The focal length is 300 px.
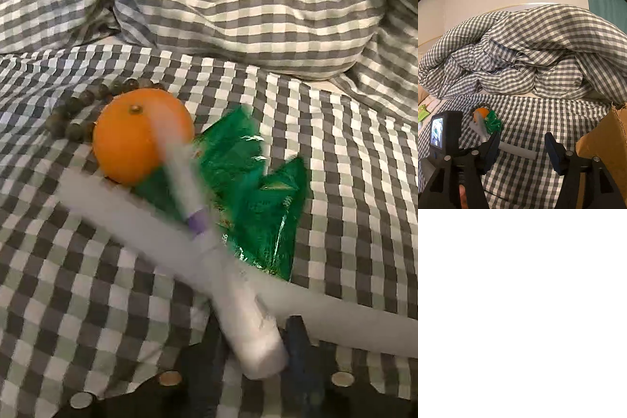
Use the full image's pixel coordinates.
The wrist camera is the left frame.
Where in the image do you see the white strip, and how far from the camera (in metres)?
(361,319), 0.116 metres

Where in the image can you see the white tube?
(252,329)

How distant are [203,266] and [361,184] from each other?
0.425 ft

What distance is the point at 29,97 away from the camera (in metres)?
0.203

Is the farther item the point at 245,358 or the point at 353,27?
the point at 353,27

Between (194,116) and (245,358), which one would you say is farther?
(194,116)

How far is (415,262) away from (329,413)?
0.451 feet

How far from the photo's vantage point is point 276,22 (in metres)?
0.210

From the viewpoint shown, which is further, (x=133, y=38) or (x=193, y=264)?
(x=133, y=38)

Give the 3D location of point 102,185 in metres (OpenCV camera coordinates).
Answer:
(-0.055, -0.013, 0.147)

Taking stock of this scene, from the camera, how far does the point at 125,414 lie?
0.063m

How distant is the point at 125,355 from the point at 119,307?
21 millimetres

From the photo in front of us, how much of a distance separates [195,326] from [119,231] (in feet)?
0.183

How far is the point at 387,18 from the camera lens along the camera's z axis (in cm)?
19.9

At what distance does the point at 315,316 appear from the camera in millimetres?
114

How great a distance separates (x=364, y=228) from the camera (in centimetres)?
16.0

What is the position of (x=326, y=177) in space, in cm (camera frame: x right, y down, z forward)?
(7.4, -2.2, 18.0)

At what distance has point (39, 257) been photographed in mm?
128

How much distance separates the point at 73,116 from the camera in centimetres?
19.0
